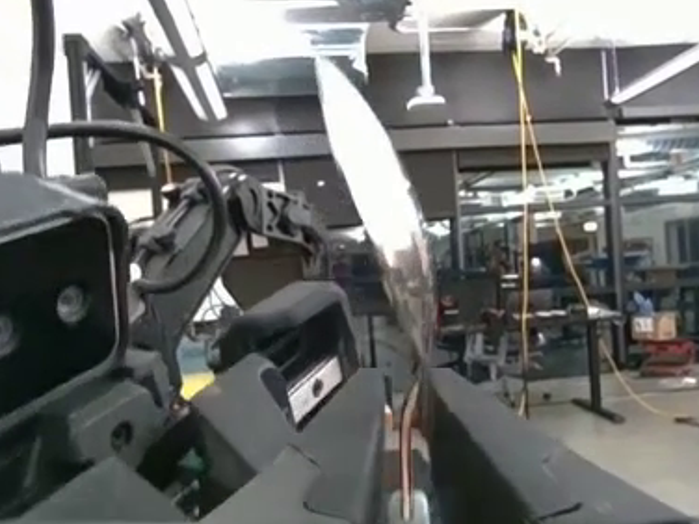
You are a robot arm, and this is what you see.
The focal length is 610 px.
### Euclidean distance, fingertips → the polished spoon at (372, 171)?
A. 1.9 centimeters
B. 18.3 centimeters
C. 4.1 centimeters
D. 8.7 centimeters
C.

